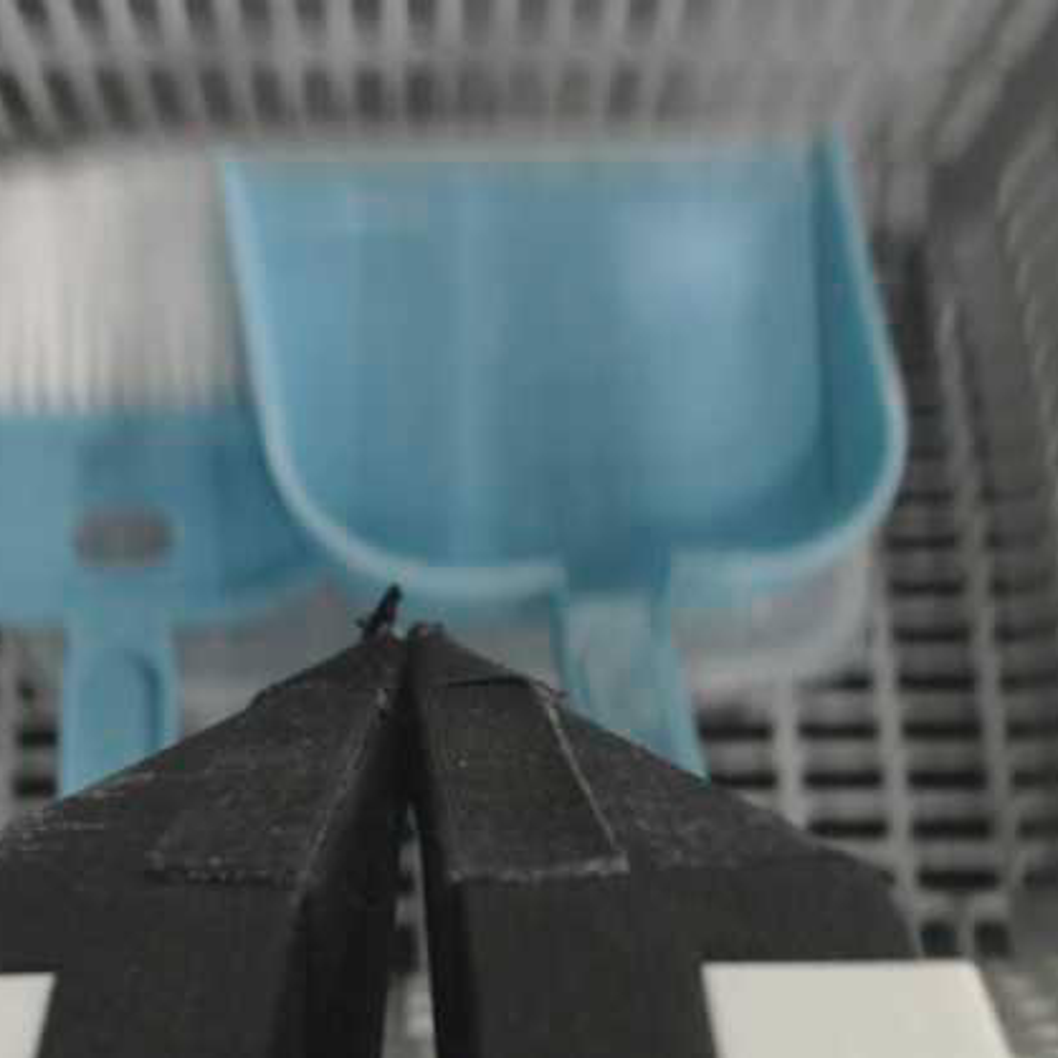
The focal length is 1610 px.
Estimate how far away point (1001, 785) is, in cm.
44.4
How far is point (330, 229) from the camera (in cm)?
41.9
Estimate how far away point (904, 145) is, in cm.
50.9
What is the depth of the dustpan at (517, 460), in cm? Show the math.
True size ≈ 14.4 cm
Edge pixels: (272, 468), (902, 450)
Size in pixels = √((902 - 272)² + (468 - 450)²) = 630 px
Distance = focal length × true size / size in pixels = 1610 × 14.4 / 630 = 36.8 cm
